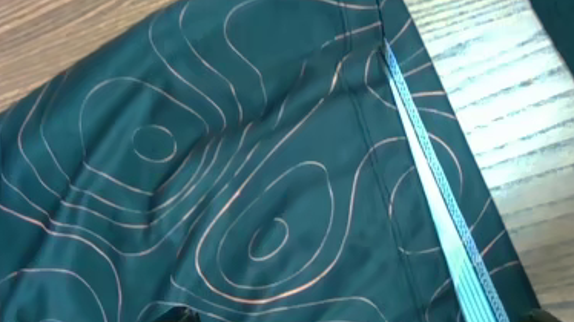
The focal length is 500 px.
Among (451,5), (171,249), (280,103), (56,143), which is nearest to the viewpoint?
(451,5)

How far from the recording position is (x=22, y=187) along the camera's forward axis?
326mm

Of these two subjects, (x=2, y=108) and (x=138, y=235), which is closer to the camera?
(x=138, y=235)

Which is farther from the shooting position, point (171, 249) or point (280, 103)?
point (171, 249)

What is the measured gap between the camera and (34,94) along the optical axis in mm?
324

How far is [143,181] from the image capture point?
29.0cm

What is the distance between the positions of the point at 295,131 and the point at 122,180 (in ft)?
0.36

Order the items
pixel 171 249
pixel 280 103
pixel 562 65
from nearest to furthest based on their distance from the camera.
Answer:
1. pixel 562 65
2. pixel 280 103
3. pixel 171 249

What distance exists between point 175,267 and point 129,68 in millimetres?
115

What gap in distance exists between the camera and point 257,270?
0.26m

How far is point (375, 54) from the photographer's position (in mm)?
237

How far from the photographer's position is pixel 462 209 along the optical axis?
0.22 meters

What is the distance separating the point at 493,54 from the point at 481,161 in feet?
0.16

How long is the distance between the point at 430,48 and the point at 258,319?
16.0 cm

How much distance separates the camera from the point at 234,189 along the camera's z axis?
26.7cm

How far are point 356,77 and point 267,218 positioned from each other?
0.08 meters

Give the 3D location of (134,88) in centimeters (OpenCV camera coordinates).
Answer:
(-8.5, -4.1, 29.4)

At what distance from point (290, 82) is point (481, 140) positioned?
0.10 metres

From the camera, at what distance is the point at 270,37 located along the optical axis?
0.26 meters

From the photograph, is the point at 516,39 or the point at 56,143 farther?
the point at 56,143

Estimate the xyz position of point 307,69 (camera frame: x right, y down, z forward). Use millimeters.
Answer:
(11, -46, 251)

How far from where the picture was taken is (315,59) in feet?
0.82

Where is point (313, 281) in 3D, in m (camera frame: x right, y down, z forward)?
(0.014, 0.059, 0.246)
